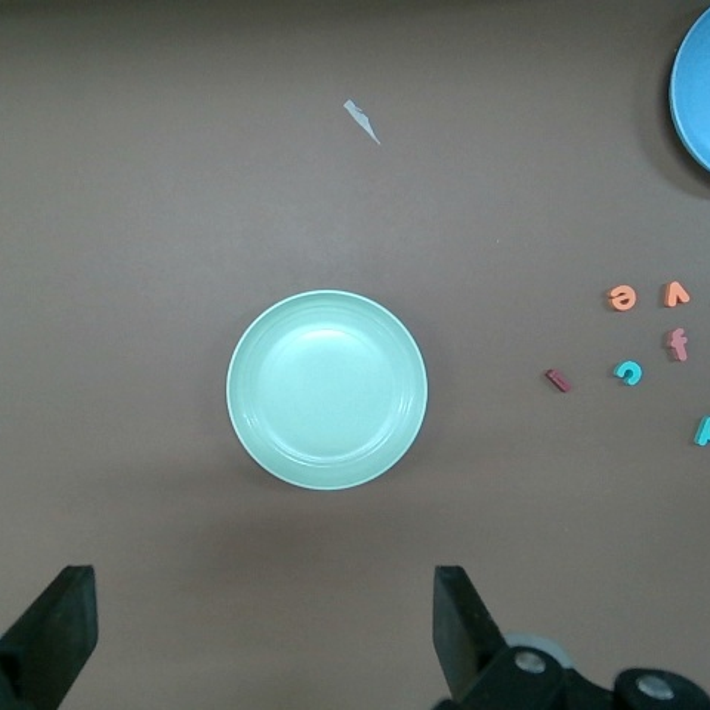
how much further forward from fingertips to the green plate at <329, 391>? 421 millimeters
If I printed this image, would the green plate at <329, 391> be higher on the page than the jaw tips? yes
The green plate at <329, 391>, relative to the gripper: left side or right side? right
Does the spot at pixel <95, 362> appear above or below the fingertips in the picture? above
